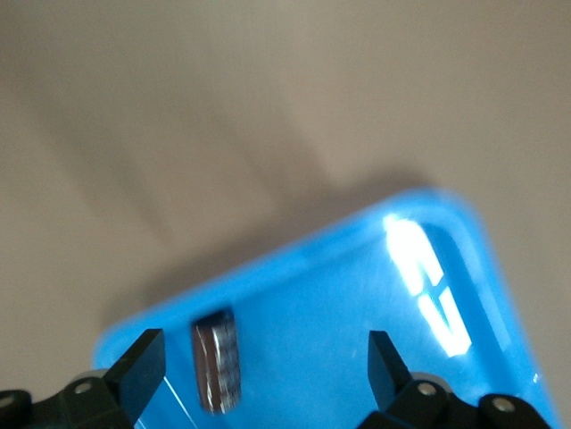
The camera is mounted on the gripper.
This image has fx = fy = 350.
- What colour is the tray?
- Blue.
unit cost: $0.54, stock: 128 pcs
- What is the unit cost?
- $0.54
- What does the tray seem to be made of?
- Plastic, it seems.
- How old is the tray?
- Can't tell from the photo.
- how far to the dark cylindrical electrolytic capacitor seen at (216, 360) from gripper tips in each direction
Answer in cm. Answer in JSON. Count right and up and forward as positive.
- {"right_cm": -3.7, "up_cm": -3.6, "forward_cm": 5.8}
